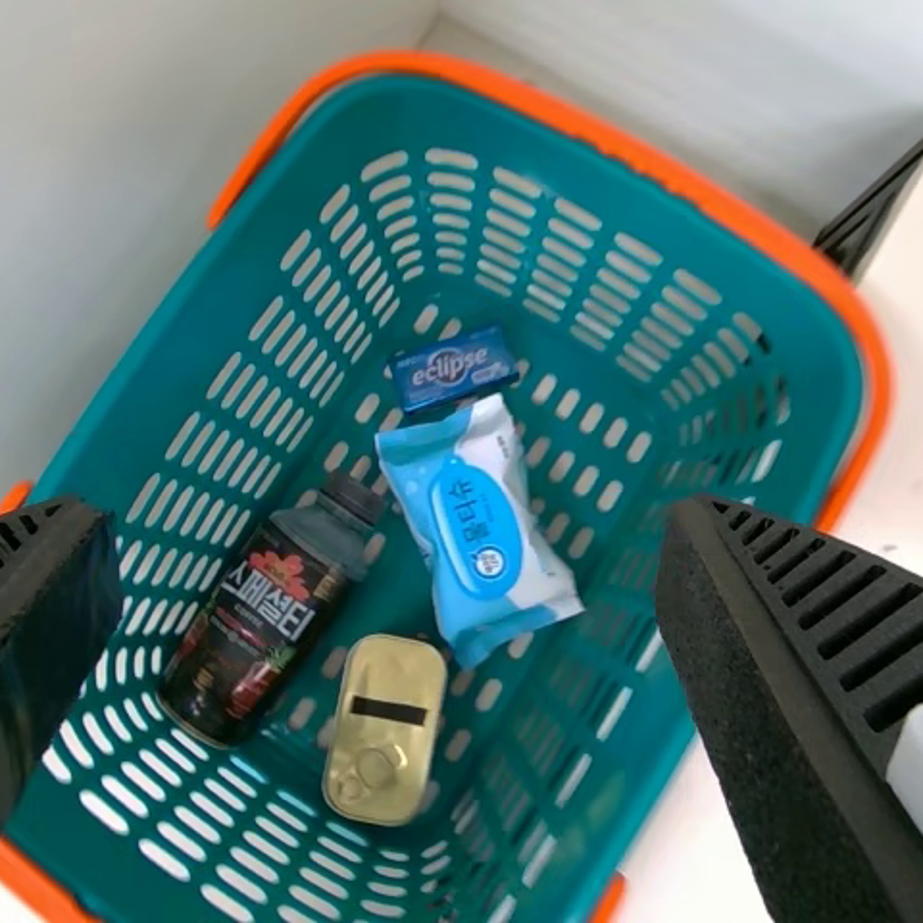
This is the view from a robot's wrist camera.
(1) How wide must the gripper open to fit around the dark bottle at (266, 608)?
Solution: approx. 5.9 centimeters
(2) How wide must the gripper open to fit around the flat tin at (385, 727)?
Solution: approx. 5.9 centimeters
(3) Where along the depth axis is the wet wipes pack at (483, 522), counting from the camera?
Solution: approx. 42.0 centimeters
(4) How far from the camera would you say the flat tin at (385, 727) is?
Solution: approx. 41.5 centimeters
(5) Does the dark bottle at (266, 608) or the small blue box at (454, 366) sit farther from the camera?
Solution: the small blue box
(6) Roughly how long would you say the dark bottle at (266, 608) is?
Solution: approx. 16.1 centimeters
